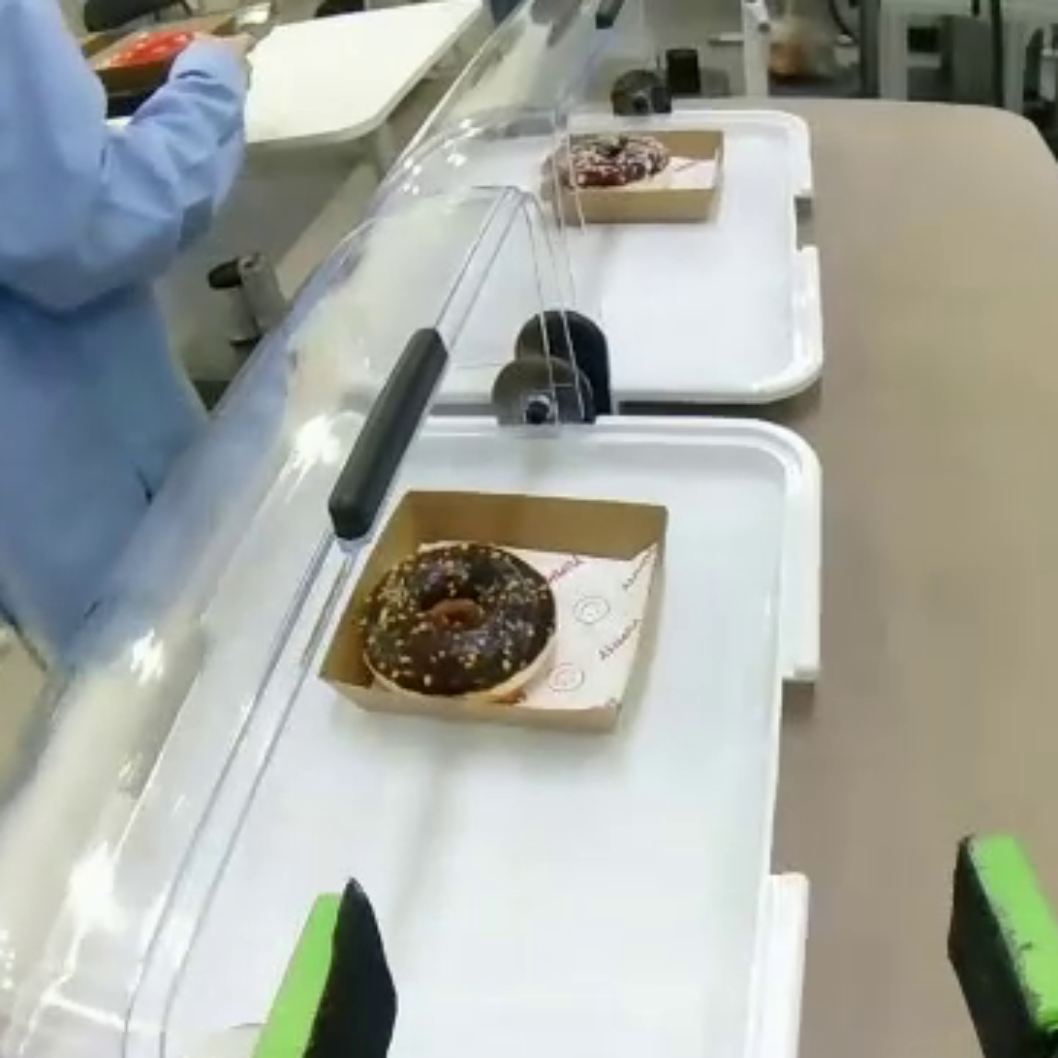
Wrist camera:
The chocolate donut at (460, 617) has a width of 3.5 inches.
